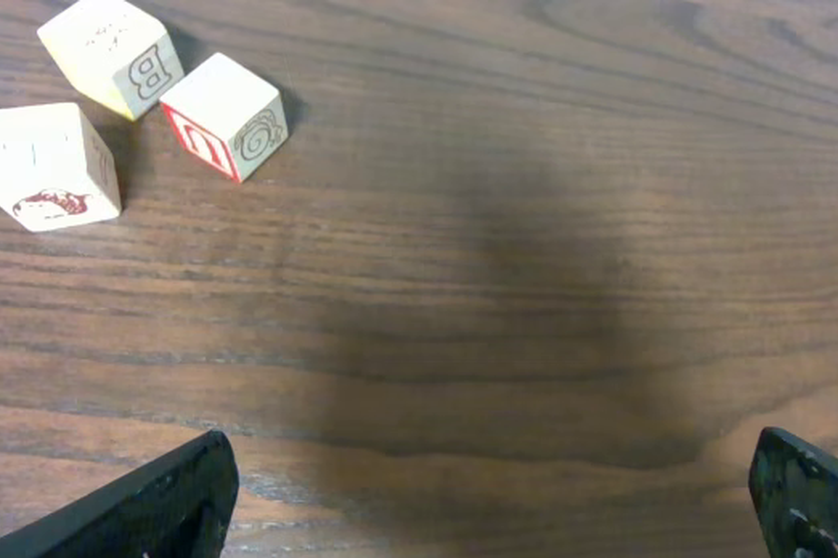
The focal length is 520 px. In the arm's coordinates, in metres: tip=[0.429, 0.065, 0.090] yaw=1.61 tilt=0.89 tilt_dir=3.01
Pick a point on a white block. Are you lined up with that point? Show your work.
White block: at (44, 159)
Spot straight below the gripper: (425, 505)
Offset right in the picture ≈ -0.134 m
Offset up in the picture ≈ 0.100 m
Picture right, in the arm's axes = (cos(yaw), sin(yaw)) = (cos(1.61), sin(1.61)) = (-0.039, 0.999)
Picture up, in the arm's axes = (-sin(yaw), cos(yaw)) = (-0.999, -0.039)
Move = offset right × picture right + offset up × picture up = -0.134 × (-0.039, 0.999) + 0.100 × (-0.999, -0.039) = (-0.095, -0.138) m
Goal = tip + move = (0.429, 0.065) + (-0.095, -0.138) = (0.334, -0.073) m
Length of the move = √((-0.095)² + (-0.138)²) = 0.168 m
Lined up (within 0.02 m)? 0.168 ≥ 0.02, so no
